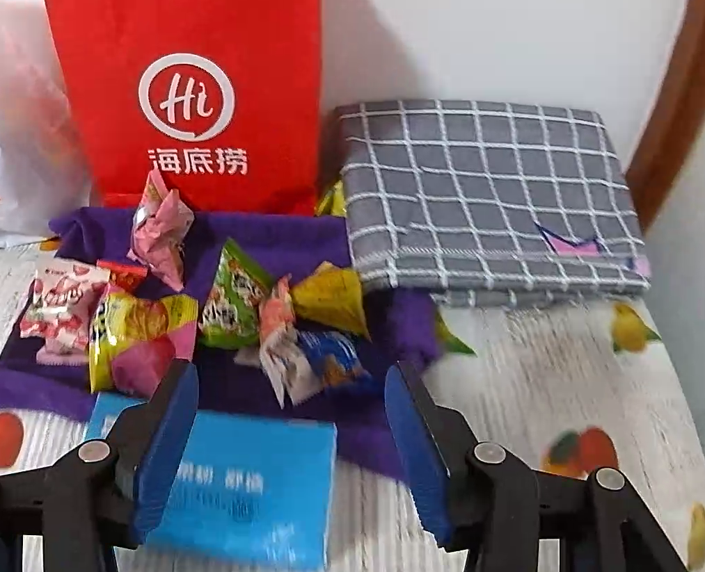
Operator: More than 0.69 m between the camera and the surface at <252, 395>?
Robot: No.
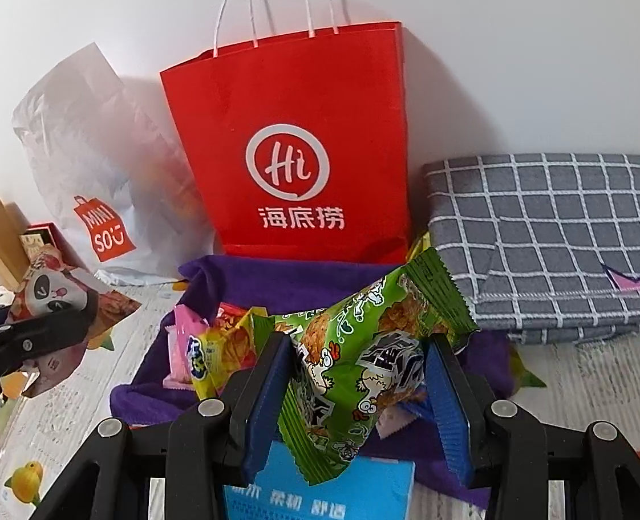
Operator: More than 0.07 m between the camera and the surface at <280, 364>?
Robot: Yes.
